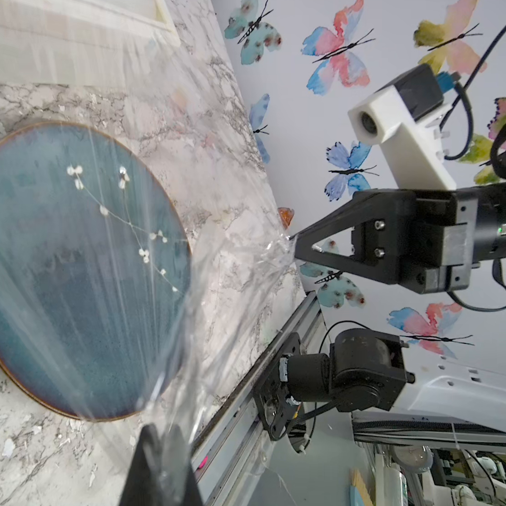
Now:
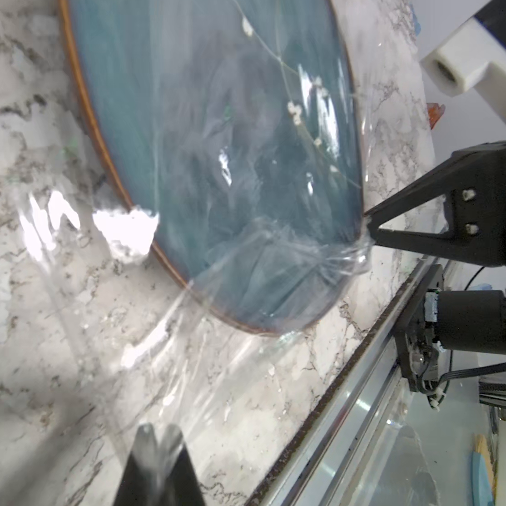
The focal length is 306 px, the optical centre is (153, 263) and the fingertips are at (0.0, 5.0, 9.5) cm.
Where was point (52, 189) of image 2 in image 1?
out of view
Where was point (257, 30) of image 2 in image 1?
[112, 210]
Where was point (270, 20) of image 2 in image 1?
[121, 202]
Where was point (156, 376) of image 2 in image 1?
[31, 460]
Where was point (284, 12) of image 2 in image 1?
[130, 196]
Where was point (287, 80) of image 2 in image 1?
[137, 235]
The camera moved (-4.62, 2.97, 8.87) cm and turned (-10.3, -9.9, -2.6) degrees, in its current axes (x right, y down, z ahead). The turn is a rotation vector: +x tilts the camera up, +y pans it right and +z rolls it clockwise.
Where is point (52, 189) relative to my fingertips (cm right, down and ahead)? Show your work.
In image 1: out of view, so can't triangulate
Depth ≈ 10.5 cm
Right of the camera = (x - centre x) · depth / focal length = (52 - 153) · 10.5 / 306 = -3.5 cm
Down from the camera = (y - centre y) · depth / focal length = (189 - 263) · 10.5 / 306 = -2.5 cm
From the fingertips = (right, down, depth) - fingertips = (-3.5, -2.5, 10.5) - (0.0, 5.0, 9.5) = (-3.5, -7.5, 1.0) cm
Would closing now pinch that exact spot? no
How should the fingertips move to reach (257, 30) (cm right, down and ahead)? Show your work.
In image 1: (112, 210)
Lens distortion: small, but non-square pixels can throw off triangulation
Depth ≈ 14.7 cm
Right of the camera ≈ 5.0 cm
Down from the camera ≈ -10.5 cm
From the fingertips = (right, down, depth) - fingertips = (5.0, -10.5, 14.7) - (0.0, 5.0, 9.5) = (5.0, -15.5, 5.2) cm
Would closing now pinch that exact spot? no
